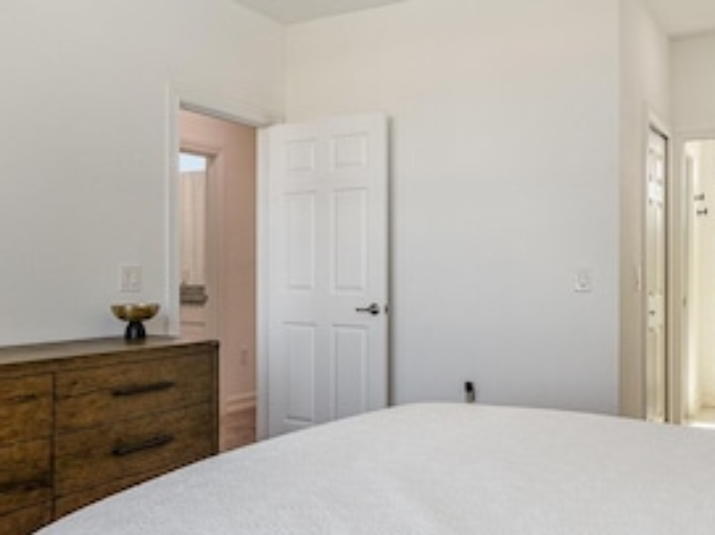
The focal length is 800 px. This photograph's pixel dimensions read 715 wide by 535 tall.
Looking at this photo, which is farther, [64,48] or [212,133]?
[212,133]

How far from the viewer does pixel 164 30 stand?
385 centimetres

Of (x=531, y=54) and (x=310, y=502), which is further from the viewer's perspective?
(x=531, y=54)

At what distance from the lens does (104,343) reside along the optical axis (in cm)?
318

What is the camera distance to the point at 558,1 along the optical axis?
3989mm

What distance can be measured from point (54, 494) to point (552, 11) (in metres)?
3.16

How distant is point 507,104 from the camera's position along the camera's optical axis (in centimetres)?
410

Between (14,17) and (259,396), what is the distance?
2.48 m

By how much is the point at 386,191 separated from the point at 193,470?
9.37ft

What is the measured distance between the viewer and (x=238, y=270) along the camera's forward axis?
584 centimetres

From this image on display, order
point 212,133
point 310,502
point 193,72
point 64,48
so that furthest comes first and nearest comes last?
1. point 212,133
2. point 193,72
3. point 64,48
4. point 310,502

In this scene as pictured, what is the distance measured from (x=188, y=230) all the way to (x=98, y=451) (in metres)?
3.29

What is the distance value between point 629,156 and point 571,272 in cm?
68

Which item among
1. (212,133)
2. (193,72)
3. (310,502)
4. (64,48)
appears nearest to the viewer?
(310,502)

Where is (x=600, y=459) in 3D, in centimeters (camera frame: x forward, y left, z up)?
(171, -51, -41)

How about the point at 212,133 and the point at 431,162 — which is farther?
the point at 212,133

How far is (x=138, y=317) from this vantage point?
330 centimetres

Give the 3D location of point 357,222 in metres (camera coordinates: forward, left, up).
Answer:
(4.35, 0.01, 0.25)

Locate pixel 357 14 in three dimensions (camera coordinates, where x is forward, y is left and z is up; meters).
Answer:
(4.53, 0.01, 1.44)

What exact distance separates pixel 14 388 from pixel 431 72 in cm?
277

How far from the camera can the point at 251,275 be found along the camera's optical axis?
5.92 meters

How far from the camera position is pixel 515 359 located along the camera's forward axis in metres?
4.03

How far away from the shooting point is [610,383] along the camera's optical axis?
12.5ft
